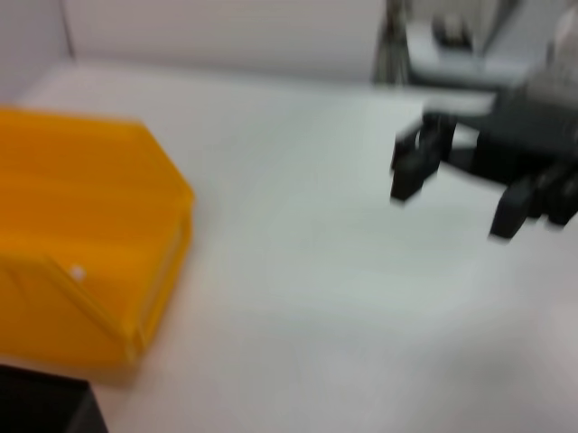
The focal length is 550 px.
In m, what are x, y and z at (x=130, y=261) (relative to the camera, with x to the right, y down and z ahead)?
(-0.117, 0.032, 0.424)

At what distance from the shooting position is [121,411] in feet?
1.078

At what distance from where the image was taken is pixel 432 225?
0.457 metres

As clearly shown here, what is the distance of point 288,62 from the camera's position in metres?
0.705

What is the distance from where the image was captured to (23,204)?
43.1 cm

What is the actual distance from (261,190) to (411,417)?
0.229 metres

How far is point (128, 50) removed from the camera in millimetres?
720

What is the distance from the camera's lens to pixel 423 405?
341 millimetres

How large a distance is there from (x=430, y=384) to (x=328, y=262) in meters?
0.116

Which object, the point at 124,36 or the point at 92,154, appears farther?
the point at 124,36

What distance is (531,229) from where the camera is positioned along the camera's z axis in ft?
1.495

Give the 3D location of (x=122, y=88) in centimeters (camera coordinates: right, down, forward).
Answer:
(-17.5, -14.3, 60.4)

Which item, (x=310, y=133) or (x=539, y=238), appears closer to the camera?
(x=539, y=238)

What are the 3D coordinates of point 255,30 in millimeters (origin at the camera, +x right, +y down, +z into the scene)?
(-36, -243, 711)

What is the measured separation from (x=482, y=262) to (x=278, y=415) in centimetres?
20.4

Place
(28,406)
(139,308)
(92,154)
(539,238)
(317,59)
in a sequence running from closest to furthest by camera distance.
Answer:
(28,406) < (139,308) < (92,154) < (539,238) < (317,59)

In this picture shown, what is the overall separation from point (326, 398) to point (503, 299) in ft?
0.514

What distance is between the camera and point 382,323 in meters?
0.380

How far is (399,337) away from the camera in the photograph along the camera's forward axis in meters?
0.374

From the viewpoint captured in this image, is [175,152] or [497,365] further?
[175,152]

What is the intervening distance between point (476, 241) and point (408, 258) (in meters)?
0.061

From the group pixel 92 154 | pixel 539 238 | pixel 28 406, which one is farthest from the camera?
pixel 539 238

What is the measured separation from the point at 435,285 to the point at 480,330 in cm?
4.5
